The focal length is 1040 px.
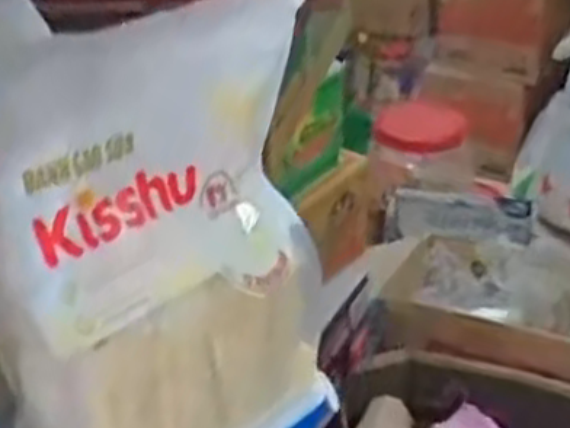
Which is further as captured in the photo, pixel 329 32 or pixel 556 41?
pixel 556 41

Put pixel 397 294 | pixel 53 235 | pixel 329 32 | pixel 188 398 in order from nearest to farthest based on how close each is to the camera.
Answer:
pixel 53 235 < pixel 188 398 < pixel 329 32 < pixel 397 294

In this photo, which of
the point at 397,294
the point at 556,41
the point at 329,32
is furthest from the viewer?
the point at 556,41

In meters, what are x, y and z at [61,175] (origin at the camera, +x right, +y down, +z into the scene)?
(-0.113, -0.020, 0.526)

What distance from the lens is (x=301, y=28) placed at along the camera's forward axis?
1129 millimetres

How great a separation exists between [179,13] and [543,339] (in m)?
1.150

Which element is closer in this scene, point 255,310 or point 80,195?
point 80,195

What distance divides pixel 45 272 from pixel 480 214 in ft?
5.221

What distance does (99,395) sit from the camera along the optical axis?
1.765 ft

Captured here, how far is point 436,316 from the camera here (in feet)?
5.093

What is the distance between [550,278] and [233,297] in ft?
3.720

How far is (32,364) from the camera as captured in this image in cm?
54.4

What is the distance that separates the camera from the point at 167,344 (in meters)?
0.562

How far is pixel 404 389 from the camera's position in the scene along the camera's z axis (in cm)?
160.0

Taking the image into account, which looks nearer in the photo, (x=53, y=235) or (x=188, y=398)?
(x=53, y=235)

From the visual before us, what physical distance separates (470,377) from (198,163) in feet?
3.529

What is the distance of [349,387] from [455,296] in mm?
248

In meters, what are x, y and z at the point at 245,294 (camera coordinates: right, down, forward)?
(-0.023, 0.047, 0.600)

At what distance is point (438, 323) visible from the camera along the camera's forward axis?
61.08 inches

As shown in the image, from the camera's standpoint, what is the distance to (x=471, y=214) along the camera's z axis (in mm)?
2014

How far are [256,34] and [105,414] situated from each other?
0.725 feet

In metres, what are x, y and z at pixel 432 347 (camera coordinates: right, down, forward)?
(0.222, 0.200, 1.573)

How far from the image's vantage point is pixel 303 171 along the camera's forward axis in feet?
4.140
